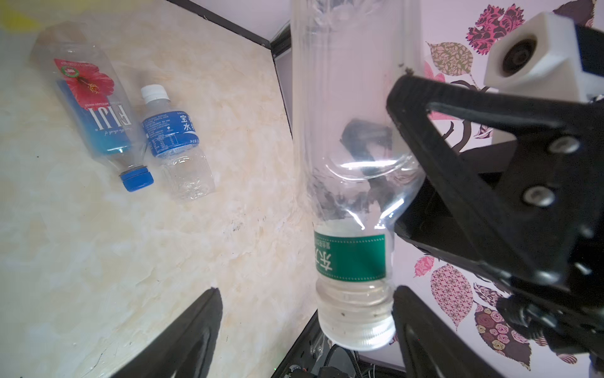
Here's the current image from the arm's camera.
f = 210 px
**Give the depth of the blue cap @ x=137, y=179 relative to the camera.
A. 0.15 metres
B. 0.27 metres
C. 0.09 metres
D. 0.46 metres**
B

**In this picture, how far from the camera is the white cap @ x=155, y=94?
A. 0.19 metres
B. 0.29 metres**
B

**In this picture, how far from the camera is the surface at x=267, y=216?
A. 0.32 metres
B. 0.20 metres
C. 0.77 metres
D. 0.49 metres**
D

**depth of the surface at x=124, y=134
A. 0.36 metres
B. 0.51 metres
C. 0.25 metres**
C

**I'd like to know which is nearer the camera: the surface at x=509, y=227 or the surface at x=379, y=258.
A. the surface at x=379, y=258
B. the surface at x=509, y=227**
B

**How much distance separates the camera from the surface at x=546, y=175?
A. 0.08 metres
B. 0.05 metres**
A

